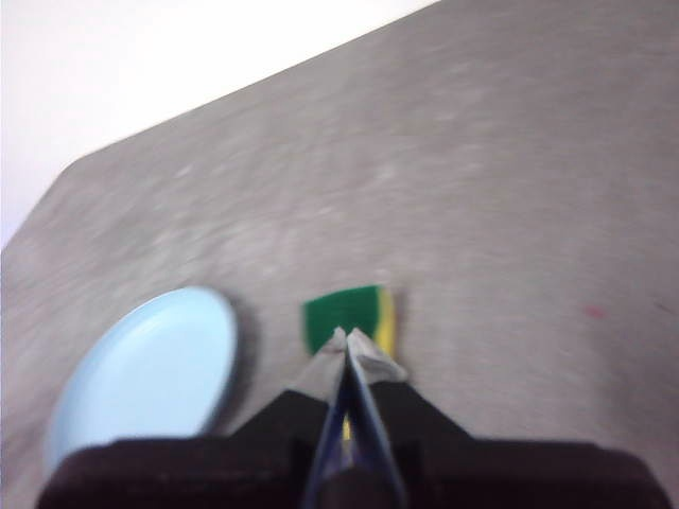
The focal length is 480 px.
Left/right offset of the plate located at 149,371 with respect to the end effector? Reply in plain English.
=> Measured sideways from the fingers, the position of the plate located at 149,371 is 18.9 cm left.
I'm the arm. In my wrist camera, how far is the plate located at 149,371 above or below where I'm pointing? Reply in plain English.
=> In the tool frame, the up-or-down offset from the tool line to the plate located at 149,371 is 20.0 cm down.
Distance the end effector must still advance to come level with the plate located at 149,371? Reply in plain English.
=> Ignoring sideways offset, the plate located at 149,371 is ahead of the fingertips along the approach axis by 27.3 cm.
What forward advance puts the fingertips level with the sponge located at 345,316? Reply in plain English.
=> Depth-wise, along the approach, the sponge located at 345,316 lies in front of the fingers by 19.1 cm.
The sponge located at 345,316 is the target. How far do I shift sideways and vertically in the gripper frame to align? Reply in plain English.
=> To center the sponge located at 345,316 on the tool axis, the gripper moves 0.1 cm left and 9.6 cm down.
